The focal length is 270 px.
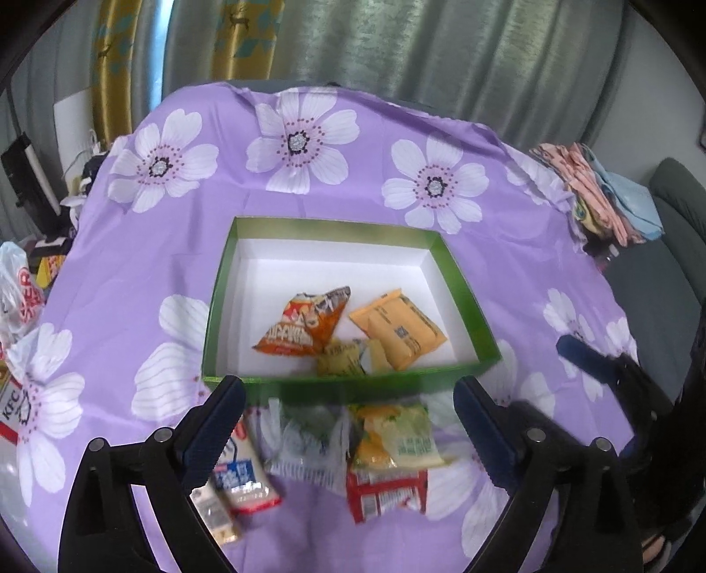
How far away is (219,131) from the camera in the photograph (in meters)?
0.40

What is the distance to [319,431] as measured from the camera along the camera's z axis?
0.624 ft

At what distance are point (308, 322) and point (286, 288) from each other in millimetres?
89

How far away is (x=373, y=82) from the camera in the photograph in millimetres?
690

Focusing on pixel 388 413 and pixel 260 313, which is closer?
pixel 388 413

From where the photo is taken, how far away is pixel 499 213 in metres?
0.52

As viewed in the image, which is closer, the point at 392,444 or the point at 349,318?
the point at 392,444

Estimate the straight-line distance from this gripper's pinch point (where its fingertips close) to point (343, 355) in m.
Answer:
0.10

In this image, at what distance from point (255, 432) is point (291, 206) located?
1.172 feet

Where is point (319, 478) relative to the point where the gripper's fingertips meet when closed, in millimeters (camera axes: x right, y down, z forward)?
(-23, 97, 40)

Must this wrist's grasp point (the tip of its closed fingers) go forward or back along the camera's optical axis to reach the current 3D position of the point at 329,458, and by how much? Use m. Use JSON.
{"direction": "forward", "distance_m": 0.046}

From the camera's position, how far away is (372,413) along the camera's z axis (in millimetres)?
227

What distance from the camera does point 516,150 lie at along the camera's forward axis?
47.3 centimetres

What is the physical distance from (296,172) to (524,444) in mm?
535

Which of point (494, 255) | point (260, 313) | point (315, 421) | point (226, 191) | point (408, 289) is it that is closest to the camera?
point (315, 421)

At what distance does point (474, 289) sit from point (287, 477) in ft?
1.18

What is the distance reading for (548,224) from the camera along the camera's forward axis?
1.675 feet

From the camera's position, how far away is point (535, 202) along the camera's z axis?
0.50 metres

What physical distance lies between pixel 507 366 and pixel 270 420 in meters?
0.30

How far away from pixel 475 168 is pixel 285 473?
0.62 metres

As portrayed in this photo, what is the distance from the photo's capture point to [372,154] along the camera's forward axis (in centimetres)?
47.9

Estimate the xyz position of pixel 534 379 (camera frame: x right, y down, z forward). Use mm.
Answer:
(260, 110, 308)

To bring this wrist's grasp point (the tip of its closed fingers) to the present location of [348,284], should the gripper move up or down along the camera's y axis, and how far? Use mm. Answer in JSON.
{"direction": "up", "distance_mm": 56}

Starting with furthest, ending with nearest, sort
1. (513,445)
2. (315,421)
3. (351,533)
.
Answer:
(315,421) → (351,533) → (513,445)

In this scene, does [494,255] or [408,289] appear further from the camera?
[494,255]

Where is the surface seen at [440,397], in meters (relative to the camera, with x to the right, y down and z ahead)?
(0.098, 0.105, 0.272)

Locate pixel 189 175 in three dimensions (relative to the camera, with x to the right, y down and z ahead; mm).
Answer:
(-319, -248, 427)
